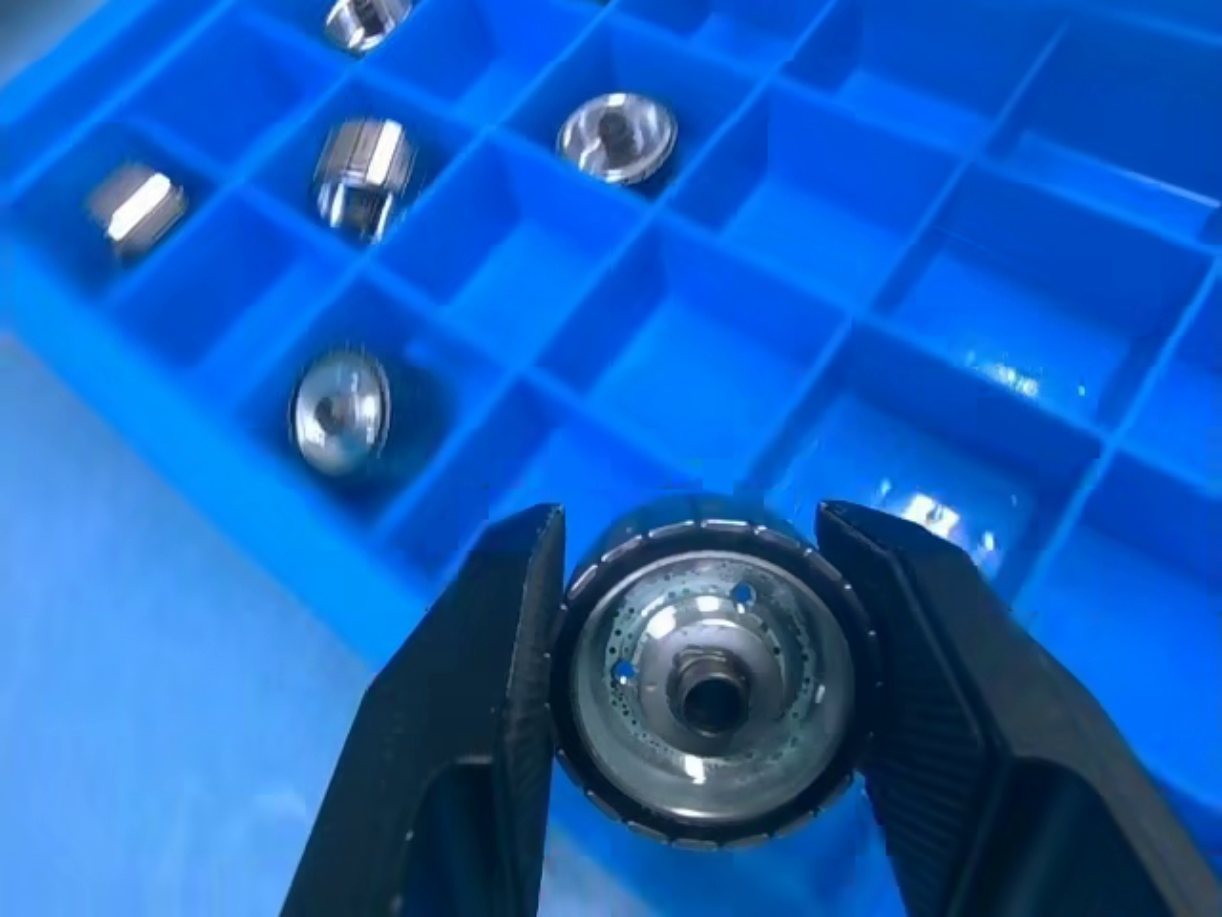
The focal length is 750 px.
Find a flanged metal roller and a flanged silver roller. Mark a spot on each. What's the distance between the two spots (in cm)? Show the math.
Flanged metal roller: pixel (715, 669), depth ≈ 7.6 cm
Flanged silver roller: pixel (621, 134), depth ≈ 20.5 cm
Gap across the image ≈ 11.2 cm
Depth gap = 20.5 − 7.6 = 12.9 cm
Total distance = √(gap across the image² + depth gap²) = √(11.2² + 12.9²) = 17.1 cm
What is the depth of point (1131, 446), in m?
0.140
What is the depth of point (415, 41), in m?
0.226
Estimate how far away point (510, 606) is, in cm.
7.1
